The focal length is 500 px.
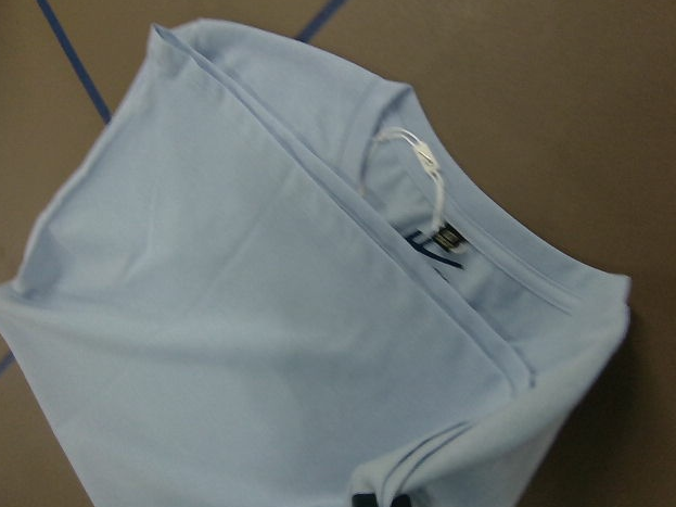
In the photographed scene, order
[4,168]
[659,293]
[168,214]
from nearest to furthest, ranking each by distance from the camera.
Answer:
[659,293] → [168,214] → [4,168]

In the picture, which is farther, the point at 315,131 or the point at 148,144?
the point at 148,144

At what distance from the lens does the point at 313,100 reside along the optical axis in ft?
1.067

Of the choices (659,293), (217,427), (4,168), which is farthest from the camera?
(4,168)

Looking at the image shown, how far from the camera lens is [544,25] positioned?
0.882 feet

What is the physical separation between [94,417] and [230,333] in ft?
0.494

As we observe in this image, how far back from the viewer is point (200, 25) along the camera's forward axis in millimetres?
370

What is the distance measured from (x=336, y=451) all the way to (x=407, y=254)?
0.421ft

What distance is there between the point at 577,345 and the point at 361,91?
190 millimetres

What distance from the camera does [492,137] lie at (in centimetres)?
27.7

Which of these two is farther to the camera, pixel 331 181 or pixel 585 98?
pixel 331 181

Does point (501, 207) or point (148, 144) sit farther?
point (148, 144)

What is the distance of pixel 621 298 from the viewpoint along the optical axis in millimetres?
244

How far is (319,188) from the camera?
0.322 m

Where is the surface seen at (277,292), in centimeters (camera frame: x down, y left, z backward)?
(2.6, 4.0, -33.2)

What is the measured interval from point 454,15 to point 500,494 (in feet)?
0.820

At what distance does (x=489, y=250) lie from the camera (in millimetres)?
274

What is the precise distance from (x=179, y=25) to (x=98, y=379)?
0.284 meters

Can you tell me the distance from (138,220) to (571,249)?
1.006 ft

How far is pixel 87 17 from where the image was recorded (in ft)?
1.414

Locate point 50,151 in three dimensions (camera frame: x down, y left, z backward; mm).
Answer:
(-90, 254, -443)

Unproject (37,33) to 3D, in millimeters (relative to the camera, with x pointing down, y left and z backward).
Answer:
(-203, 277, -460)

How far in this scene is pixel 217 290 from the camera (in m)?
0.354
